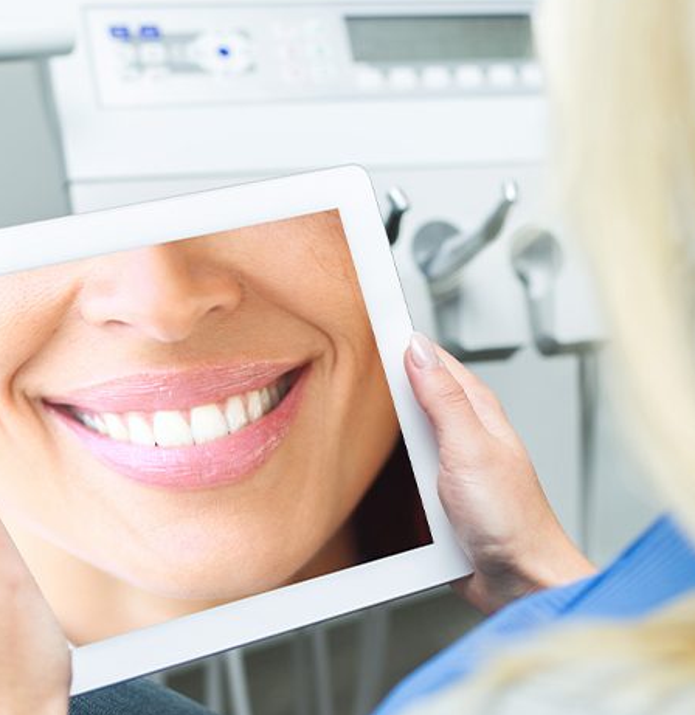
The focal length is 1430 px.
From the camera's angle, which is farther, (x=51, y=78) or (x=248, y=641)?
(x=51, y=78)

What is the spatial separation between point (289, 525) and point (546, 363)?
27.3 inches

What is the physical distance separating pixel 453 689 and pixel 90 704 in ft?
1.54

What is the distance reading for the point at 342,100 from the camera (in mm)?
1118

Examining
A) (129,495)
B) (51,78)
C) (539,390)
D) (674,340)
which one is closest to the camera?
(674,340)

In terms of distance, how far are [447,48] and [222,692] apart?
0.91 metres

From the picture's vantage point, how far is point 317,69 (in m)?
1.12

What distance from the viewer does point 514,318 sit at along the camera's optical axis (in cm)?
110

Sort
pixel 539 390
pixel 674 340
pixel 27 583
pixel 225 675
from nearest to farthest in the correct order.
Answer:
pixel 674 340 → pixel 27 583 → pixel 539 390 → pixel 225 675

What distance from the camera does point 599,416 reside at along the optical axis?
49.6 inches

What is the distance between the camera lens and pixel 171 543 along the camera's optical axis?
30.2 inches

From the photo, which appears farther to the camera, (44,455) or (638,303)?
(44,455)

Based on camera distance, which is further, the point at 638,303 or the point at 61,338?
the point at 61,338

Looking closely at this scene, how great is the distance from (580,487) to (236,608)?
63cm

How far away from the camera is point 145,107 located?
1.07 meters

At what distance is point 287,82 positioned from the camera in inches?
43.7

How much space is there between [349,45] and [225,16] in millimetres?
101

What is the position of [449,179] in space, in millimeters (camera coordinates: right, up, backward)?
(79, 138, -1116)

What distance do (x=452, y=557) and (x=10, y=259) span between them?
0.28 meters

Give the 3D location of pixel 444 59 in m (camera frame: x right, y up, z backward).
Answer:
(0.08, 0.24, -1.17)

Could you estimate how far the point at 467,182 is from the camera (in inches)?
44.1

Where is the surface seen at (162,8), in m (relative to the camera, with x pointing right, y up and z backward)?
(-0.14, 0.27, -1.10)

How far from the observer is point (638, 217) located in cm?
39
